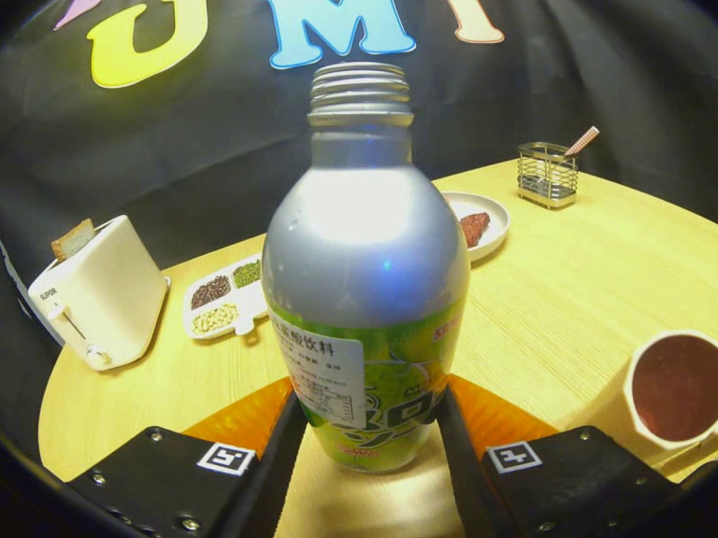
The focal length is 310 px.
<question>What's the z-distance of the point at <580, 276> from the camera in cm? No need to be exact.</question>
<answer>Seen from the camera, the point at <580, 276> lies at a depth of 27 cm.</answer>
<question>From this vantage point, how far off is the point at <421, 464> in cm? No need to be exact.</question>
<answer>The z-distance from the camera to the point at <421, 464> is 16 cm.</answer>
<question>Which is further into the scene, the point at <460, 162> or the point at <212, 166>?</question>
<answer>Of the pair the point at <460, 162> and the point at <212, 166>, the one farther out is the point at <460, 162>.</answer>
<question>How much distance separates the camera from the point at <385, 446> in cm? No need to be exact.</question>
<answer>Relative to the camera, the point at <385, 446> sits at a depth of 11 cm.</answer>
<question>At what distance from the camera does the point at <311, 193> appear in cm? No need to be exact.</question>
<answer>Looking through the camera, the point at <311, 193> is about 8 cm away.</answer>
